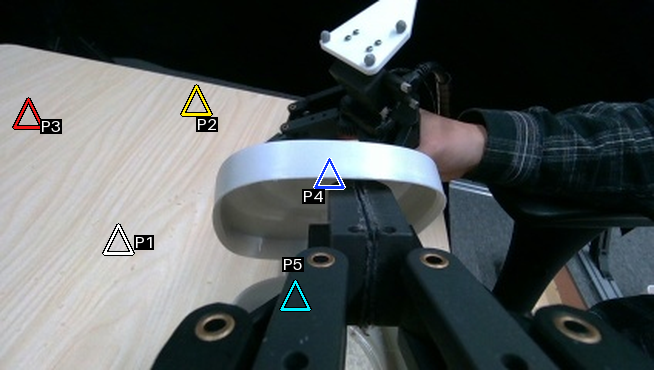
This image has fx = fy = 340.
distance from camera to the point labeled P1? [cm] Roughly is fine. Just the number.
26
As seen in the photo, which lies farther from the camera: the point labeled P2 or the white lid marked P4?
point labeled P2
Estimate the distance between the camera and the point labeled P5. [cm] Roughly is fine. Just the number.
6
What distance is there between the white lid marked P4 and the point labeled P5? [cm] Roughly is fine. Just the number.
5
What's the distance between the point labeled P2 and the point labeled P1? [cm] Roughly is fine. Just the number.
22
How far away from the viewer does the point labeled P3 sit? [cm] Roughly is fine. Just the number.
36
